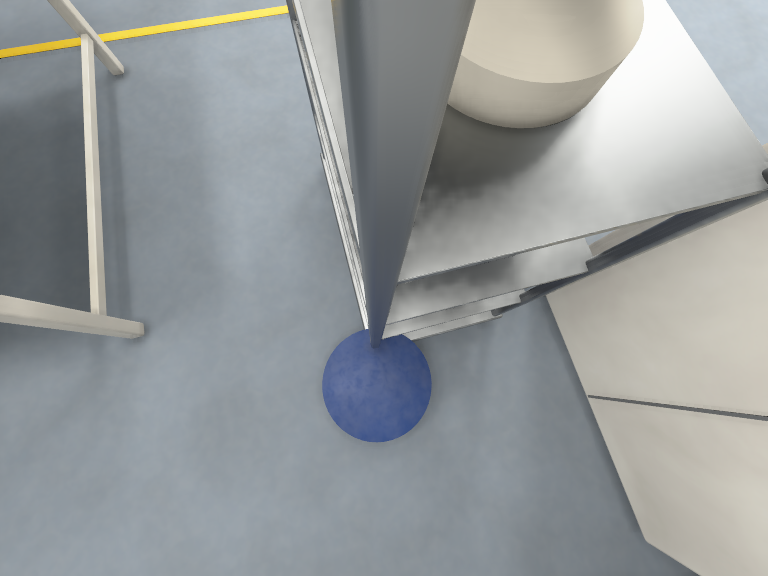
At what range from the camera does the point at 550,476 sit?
1270 mm

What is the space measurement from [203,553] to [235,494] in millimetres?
216

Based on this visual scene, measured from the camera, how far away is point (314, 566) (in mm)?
1165

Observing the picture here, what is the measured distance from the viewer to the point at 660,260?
84.9cm

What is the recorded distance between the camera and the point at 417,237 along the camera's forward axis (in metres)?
0.368

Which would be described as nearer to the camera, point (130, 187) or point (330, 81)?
point (330, 81)

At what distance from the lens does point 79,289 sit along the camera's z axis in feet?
4.593

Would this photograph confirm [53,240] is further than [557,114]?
Yes

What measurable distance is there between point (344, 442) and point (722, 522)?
1.179 m

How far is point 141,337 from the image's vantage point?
1.356 metres

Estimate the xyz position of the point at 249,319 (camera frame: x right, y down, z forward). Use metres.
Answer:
(-0.604, 0.142, 1.391)

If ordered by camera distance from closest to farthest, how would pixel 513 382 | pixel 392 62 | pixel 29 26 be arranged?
pixel 392 62 < pixel 513 382 < pixel 29 26

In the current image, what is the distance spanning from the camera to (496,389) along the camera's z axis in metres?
1.350

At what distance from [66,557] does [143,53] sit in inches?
94.80

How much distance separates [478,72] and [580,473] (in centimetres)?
153.7

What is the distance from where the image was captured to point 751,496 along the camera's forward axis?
0.771 m

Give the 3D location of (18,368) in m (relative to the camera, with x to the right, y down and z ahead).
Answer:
(-1.543, 0.340, 1.307)

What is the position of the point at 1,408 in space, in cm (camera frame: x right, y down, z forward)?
(-156.4, 49.3, 126.6)

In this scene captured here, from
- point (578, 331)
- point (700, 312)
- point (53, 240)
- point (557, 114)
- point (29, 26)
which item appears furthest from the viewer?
point (29, 26)

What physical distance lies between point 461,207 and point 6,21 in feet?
9.897

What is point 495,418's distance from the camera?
4.329 feet

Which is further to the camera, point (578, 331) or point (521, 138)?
point (578, 331)

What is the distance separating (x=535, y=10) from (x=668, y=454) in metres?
1.273
